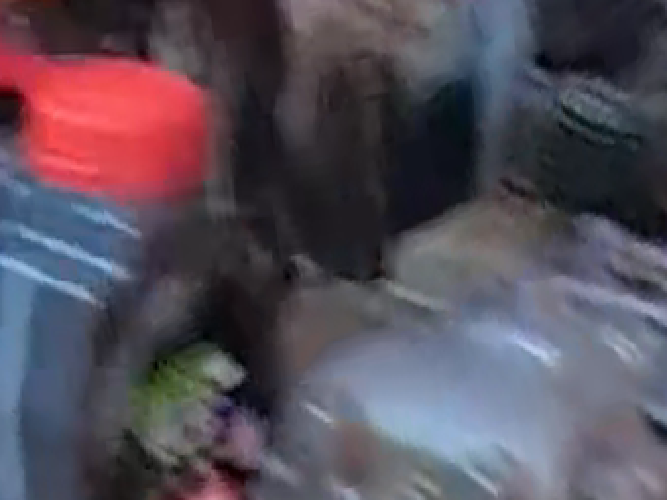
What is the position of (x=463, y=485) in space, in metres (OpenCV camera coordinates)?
(0.041, 0.075, 0.484)

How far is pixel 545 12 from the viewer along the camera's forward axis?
34.28 inches

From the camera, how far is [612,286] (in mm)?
613

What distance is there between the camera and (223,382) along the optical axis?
52.6cm

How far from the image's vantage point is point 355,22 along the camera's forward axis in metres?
0.96

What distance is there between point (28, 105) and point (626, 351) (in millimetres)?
244

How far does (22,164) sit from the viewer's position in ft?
1.58

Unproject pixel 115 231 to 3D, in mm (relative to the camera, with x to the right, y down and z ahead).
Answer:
(-67, -6, 476)

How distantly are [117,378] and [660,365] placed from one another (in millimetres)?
216

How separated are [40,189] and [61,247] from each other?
19 mm

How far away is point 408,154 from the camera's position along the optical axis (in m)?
1.05

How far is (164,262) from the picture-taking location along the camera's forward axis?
1.567ft

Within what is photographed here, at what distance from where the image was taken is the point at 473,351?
53.2 cm

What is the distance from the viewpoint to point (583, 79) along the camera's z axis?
34.46 inches

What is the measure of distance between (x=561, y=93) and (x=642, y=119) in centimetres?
6.0

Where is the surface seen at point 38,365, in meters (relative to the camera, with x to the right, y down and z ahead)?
(-0.093, 0.036, 0.483)
